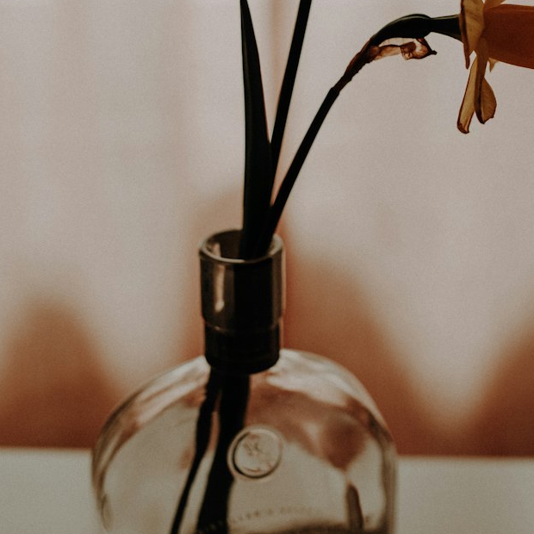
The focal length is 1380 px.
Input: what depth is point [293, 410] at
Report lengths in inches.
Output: about 23.5 inches
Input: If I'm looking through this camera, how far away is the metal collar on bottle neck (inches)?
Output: about 21.7 inches
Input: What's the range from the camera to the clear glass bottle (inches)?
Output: about 23.1 inches
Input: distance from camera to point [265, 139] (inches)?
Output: about 20.7 inches
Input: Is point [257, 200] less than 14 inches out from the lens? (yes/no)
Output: no
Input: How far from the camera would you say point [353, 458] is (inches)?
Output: about 23.9 inches
